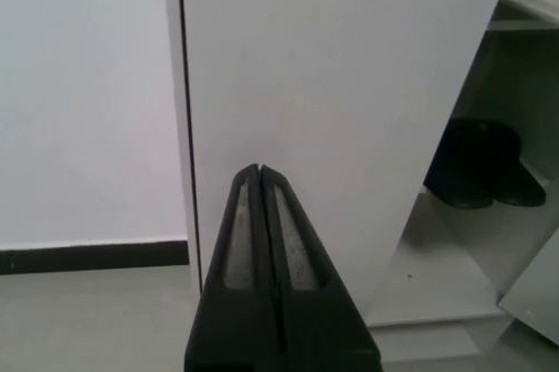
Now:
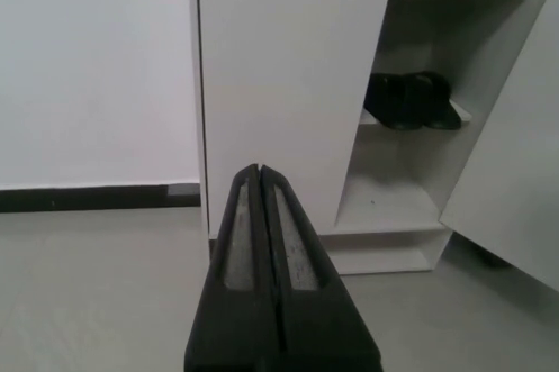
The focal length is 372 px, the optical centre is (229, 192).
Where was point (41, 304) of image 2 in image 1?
out of view
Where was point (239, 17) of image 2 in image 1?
[239, 72]
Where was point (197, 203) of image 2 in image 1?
[185, 261]
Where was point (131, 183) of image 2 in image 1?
[105, 242]
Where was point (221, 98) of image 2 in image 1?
[212, 185]
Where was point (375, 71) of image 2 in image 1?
hidden
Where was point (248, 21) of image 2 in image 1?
[253, 79]
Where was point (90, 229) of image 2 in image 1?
[55, 300]
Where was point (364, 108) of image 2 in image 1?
hidden
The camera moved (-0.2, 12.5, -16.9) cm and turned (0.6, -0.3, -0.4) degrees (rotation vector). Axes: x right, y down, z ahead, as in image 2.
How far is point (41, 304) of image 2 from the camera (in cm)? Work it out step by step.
Same point in image 1: out of view, so can't triangulate
Depth by eye ≈ 73.6 cm
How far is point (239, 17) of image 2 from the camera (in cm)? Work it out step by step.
Same point in image 1: (239, 72)
Lens distortion: small
Without the rotation = (239, 72) rotated by (-0.6, 0.3, 0.4) degrees = (242, 76)
Disparity in y = 76 − 17 = 59 px
Pixels from centre = 76 − 192 = -116 px
Depth = (focal length × move down − pixels from centre × move ahead) / disparity = (372 × 12.5 − (-116) × (-16.9)) / 59 = (4650 − 1960.4) / 59 = 2689.6 / 59 = 45.6 cm
